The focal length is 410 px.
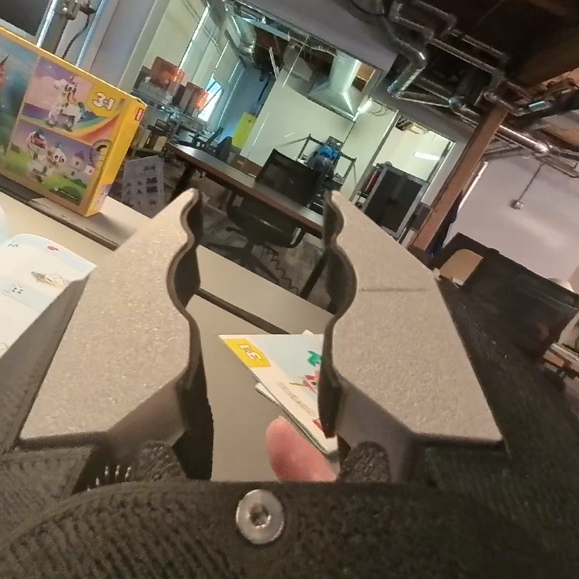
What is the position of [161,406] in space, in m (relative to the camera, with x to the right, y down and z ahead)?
(-0.022, 0.018, 0.071)

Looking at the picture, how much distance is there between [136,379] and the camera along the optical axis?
0.238ft

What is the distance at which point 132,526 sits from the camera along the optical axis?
0.174 ft

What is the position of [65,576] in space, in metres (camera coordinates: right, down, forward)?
(-0.025, 0.031, 0.049)

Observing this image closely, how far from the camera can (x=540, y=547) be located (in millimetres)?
58

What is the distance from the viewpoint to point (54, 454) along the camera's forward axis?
63 millimetres

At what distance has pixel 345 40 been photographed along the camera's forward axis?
4.451 metres

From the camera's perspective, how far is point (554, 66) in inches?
148.13

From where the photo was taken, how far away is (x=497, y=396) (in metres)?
0.074

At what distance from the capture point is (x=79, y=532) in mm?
52

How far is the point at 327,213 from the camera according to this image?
125 millimetres

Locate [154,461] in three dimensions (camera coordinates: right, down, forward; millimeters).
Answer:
(-20, 24, 62)
